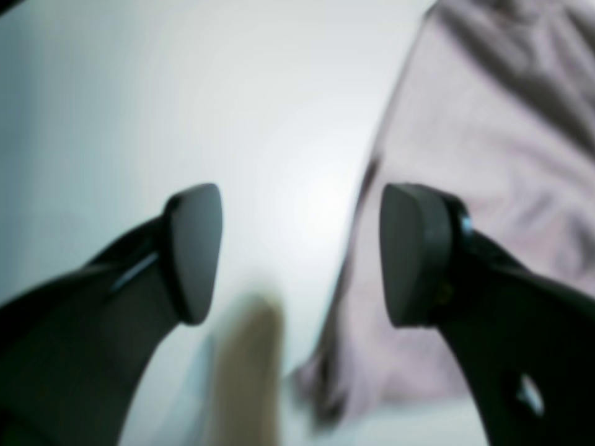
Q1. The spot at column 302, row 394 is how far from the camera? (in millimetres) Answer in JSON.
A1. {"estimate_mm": 148}

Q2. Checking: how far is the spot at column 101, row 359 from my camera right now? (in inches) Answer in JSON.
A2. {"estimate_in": 2.5}

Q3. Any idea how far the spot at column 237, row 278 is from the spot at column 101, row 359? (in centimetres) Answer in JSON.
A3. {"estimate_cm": 9.3}

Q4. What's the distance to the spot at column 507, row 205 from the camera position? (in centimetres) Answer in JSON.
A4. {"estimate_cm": 19.6}

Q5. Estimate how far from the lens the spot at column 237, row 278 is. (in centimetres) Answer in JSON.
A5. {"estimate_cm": 15.7}

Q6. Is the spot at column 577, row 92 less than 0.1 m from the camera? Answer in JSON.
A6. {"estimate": false}

